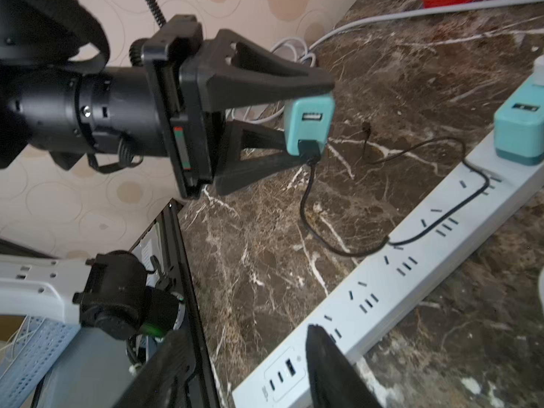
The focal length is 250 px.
<question>Work out how far the teal charger at (309, 112) is from point (172, 1). I need it in inches.</question>
<answer>18.7 inches</answer>
<question>farther from camera: point (94, 276) or point (447, 26)?</question>
<answer>Point (447, 26)</answer>
<question>Report the depth value at point (416, 196). I need it in inches.</question>
<answer>10.7 inches</answer>
<question>For this image, determine the depth of the teal charger at (309, 112). I need it in inches.</question>
<answer>6.1 inches</answer>
<question>I want to know how far point (447, 26) is from point (94, 276). I need it in inches.</question>
<answer>22.0 inches</answer>
<question>What distance separates point (373, 282) from the camera? I need it in inches.</question>
<answer>8.9 inches</answer>
<question>what is distance of point (237, 357) to the camera
I need it in inches.</question>
<answer>12.0 inches</answer>
<question>How far from the camera would you say point (420, 127) is? I need it in inches.</question>
<answer>12.1 inches</answer>
